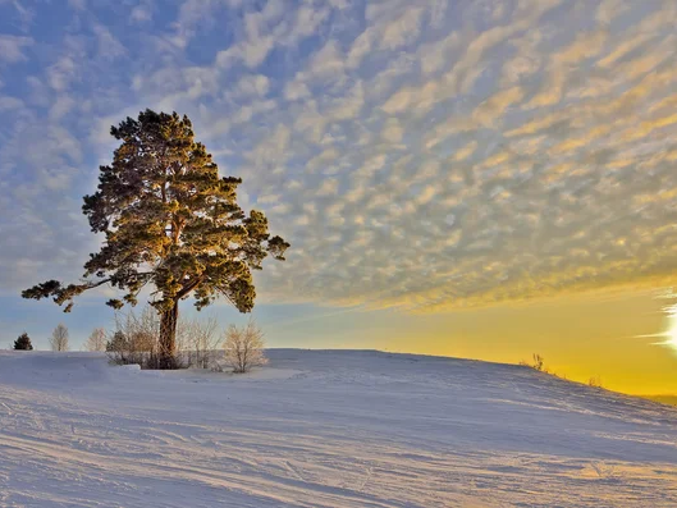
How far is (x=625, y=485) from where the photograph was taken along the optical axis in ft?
21.8

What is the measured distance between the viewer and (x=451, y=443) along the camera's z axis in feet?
28.3

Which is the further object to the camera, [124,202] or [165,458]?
[124,202]

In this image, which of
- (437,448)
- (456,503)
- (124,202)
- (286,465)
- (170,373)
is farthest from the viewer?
(124,202)

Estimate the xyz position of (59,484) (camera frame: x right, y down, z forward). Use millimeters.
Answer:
(-2798, 2309, 5349)

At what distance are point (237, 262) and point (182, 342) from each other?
363cm

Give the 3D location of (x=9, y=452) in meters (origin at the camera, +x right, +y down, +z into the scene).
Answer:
(-3.95, 2.38, 6.40)

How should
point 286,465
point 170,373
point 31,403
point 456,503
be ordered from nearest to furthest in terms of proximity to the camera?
point 456,503, point 286,465, point 31,403, point 170,373

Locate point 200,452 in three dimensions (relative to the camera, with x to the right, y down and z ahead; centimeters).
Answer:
(-181, 260, 703)

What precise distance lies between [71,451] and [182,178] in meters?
15.9

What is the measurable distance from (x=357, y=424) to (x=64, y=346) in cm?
4165

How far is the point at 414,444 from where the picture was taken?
8.37 meters

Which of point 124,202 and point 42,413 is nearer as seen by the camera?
point 42,413

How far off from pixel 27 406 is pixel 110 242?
1322cm

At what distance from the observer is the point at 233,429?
862 cm

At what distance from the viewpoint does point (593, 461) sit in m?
7.97

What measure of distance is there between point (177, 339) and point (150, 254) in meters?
4.15

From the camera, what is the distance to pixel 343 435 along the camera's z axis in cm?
867

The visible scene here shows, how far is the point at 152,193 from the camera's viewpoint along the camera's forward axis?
2182 centimetres

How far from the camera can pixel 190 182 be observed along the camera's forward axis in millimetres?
21178

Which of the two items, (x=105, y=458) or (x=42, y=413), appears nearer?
(x=105, y=458)

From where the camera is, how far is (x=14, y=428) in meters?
7.78

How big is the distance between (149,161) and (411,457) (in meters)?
17.6
